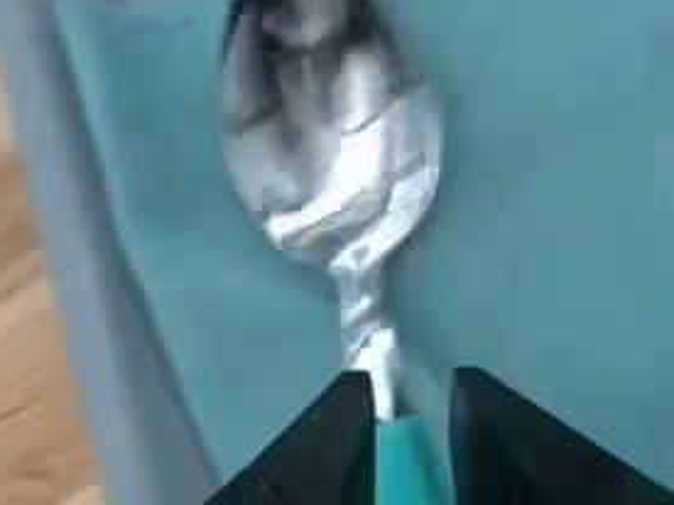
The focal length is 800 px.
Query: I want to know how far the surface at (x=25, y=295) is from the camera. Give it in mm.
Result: Maybe 169 mm.
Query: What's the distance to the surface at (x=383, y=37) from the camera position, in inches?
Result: Roughly 5.4 in.
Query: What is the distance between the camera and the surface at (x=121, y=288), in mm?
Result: About 147 mm.
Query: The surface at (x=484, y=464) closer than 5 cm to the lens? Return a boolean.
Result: False
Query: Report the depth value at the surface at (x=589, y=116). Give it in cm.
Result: The camera is 13.9 cm from the surface at (x=589, y=116).
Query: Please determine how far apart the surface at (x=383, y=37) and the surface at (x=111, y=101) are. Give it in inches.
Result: I'd say 2.2 in.
